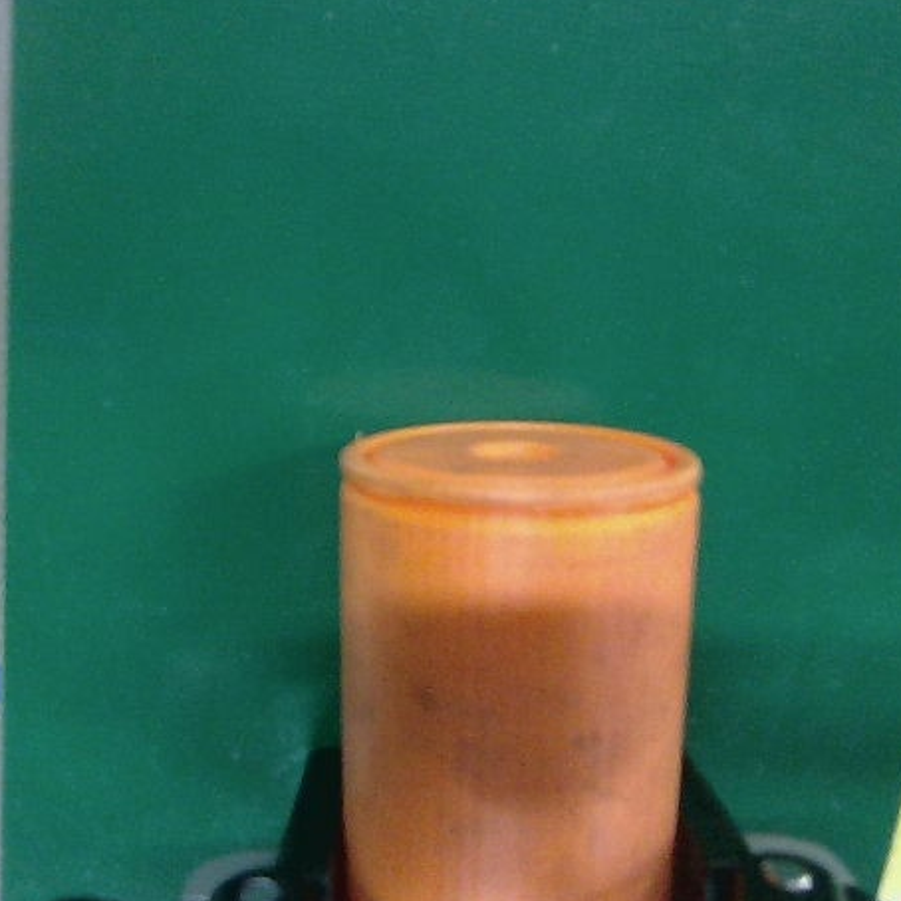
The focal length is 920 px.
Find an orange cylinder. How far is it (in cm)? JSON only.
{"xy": [520, 552], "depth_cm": 11.3}
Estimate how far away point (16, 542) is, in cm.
14.9
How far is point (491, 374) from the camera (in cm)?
14.7
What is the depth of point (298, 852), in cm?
12.1
